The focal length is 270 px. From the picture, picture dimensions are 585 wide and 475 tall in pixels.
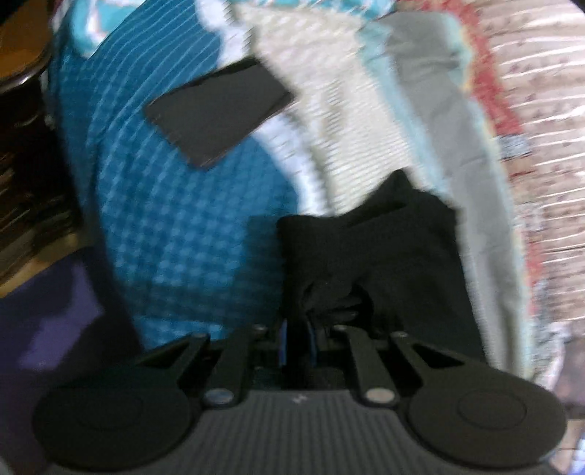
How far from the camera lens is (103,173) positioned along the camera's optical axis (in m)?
0.139

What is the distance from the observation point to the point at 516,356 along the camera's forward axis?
2.094ft

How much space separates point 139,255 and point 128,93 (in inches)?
4.60

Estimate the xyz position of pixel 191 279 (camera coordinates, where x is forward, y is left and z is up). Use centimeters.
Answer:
(16.7, 7.0, -1.6)

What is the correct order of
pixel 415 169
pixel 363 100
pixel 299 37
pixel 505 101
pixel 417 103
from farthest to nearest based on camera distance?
pixel 505 101
pixel 417 103
pixel 415 169
pixel 363 100
pixel 299 37

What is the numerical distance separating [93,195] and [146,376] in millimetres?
140

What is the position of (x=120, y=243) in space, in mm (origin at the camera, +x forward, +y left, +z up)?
(147, 114, 7)

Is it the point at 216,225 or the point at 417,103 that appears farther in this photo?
the point at 417,103

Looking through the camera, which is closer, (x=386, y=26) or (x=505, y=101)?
(x=386, y=26)

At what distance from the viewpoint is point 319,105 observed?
0.915 feet

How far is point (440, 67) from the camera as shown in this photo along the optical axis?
18.35 inches

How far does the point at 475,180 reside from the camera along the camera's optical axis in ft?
1.809

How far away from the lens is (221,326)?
17.2 centimetres

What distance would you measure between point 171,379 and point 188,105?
0.631 feet

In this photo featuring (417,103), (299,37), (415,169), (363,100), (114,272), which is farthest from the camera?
(417,103)

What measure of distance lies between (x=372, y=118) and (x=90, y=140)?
14.06 inches

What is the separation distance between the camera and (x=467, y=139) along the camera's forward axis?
1.738 feet

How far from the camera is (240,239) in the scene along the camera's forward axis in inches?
7.35

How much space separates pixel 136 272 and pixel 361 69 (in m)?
0.450

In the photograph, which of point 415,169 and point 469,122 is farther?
point 469,122

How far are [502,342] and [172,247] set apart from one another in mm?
881

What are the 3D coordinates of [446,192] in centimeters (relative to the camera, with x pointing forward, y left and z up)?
(48.7, -29.6, 12.5)

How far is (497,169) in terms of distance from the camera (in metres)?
0.553
